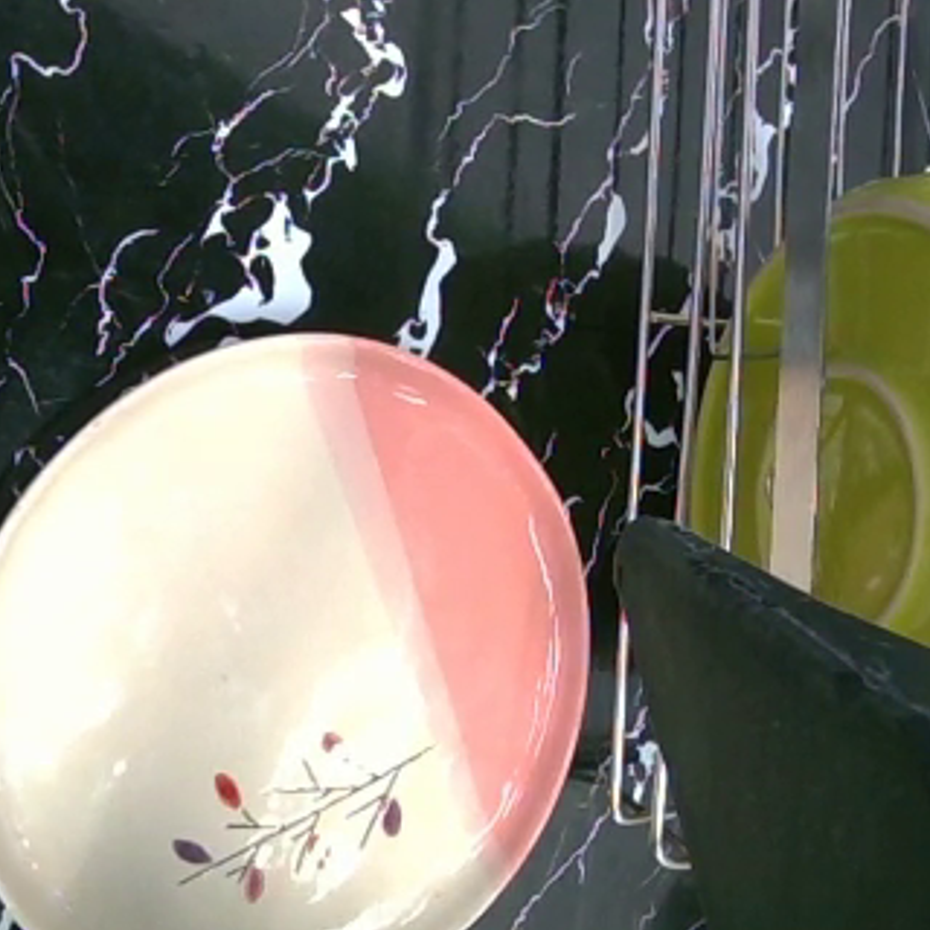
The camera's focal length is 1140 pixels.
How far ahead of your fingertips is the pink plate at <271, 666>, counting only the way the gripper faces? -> 8.0 centimeters
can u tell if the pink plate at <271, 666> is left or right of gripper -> Left
